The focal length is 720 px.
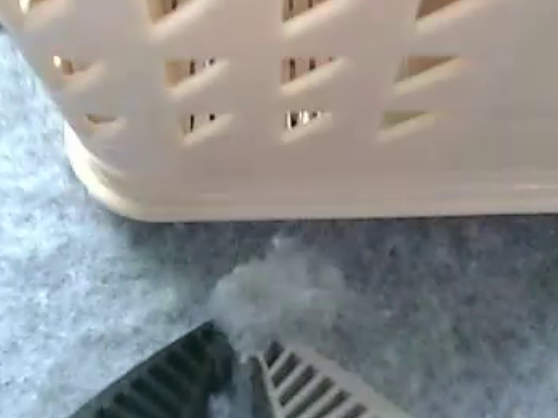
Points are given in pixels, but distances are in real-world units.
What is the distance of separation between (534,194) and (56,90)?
0.315ft

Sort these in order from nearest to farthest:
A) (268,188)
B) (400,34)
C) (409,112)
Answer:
(400,34) → (409,112) → (268,188)

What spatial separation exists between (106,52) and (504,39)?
0.176 feet

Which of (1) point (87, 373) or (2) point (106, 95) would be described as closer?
(2) point (106, 95)

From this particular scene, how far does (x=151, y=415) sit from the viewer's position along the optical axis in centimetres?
10.7

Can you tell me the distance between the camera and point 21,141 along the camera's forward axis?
16.0cm

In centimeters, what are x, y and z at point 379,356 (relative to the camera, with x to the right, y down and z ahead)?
(2.1, 3.2, 15.4)

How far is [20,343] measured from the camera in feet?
0.508

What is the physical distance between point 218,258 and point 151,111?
0.050 meters

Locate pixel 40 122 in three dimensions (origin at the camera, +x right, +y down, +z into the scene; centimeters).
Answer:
(-5.3, -1.9, 16.0)

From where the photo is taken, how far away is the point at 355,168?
0.140 m

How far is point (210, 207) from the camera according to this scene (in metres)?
0.149

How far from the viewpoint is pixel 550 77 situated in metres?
0.108

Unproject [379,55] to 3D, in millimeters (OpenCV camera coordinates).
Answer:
(14, -21, 101)

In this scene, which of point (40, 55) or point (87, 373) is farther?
point (87, 373)

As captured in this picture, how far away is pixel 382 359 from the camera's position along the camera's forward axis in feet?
0.506

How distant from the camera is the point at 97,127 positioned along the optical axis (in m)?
0.120

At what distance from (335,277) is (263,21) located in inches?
2.98

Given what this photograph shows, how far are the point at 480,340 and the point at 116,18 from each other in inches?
4.08

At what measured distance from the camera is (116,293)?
0.512ft

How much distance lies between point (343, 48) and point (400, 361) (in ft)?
0.260

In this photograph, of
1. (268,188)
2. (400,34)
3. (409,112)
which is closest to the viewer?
(400,34)

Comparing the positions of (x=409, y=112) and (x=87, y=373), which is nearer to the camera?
(x=409, y=112)
